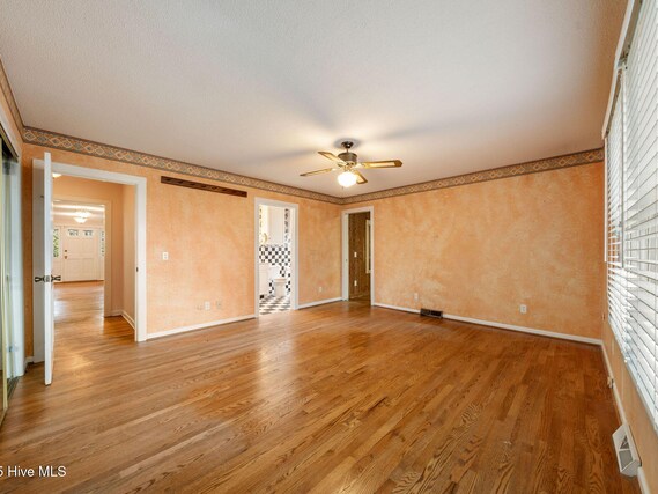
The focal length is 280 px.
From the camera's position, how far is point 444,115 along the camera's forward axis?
2.51 m

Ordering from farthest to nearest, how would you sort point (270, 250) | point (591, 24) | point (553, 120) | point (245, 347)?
point (270, 250), point (245, 347), point (553, 120), point (591, 24)

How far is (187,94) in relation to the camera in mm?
2235

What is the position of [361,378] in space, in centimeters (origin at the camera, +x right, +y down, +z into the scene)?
(29, 117, 251)

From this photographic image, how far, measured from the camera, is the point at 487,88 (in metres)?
2.11

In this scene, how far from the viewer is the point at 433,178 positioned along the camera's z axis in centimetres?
469

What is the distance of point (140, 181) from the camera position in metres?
3.60

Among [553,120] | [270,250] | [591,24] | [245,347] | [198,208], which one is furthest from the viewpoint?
[270,250]

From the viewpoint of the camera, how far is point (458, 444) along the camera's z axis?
65.9 inches

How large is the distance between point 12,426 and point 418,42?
3518mm

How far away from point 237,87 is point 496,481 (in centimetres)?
292

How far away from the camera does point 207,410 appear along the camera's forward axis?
2044 mm

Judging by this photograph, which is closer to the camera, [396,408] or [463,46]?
[463,46]

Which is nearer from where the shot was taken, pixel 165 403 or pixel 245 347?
pixel 165 403

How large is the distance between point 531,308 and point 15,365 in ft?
18.9

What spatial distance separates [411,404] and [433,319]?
107 inches

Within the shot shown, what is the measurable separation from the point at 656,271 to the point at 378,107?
2.00m

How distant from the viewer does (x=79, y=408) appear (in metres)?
2.07

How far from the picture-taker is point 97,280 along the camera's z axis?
382 inches

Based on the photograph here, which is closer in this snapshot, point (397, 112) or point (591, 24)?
point (591, 24)

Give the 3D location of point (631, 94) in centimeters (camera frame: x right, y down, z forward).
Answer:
(161, -81, 148)

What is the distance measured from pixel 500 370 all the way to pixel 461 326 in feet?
5.18

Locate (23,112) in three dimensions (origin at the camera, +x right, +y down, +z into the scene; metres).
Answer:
(-2.76, -1.22, 2.58)
